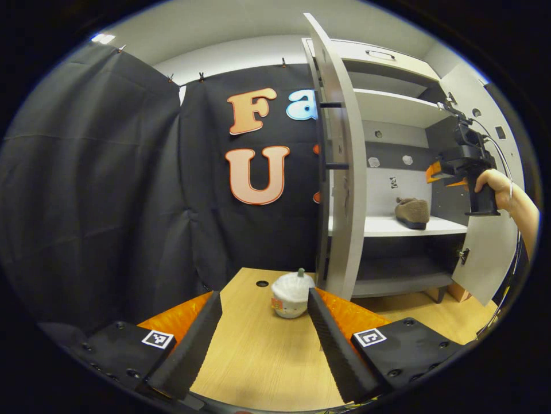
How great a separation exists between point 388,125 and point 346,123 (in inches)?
25.25

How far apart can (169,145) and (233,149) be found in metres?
0.406

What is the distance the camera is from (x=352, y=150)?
18.0 centimetres

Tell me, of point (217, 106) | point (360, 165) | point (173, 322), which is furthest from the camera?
point (217, 106)

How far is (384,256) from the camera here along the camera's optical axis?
0.645 metres

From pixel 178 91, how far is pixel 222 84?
1.156ft

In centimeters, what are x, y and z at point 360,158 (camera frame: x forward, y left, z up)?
(17.9, -9.3, 6.0)

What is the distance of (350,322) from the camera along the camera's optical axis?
8.4 centimetres

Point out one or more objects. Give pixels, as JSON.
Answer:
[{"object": "wooden tabletop", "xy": [263, 368]}]

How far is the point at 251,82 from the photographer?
2.907 feet

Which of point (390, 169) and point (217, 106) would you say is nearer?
point (390, 169)

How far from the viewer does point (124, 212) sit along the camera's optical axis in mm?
610

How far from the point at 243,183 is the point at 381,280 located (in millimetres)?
831

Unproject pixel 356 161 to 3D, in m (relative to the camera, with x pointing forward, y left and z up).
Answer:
(0.180, -0.088, 0.055)

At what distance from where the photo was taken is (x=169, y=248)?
85.0 cm

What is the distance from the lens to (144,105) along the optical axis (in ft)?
2.207

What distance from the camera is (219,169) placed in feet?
3.254

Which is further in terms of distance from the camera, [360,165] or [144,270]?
[144,270]
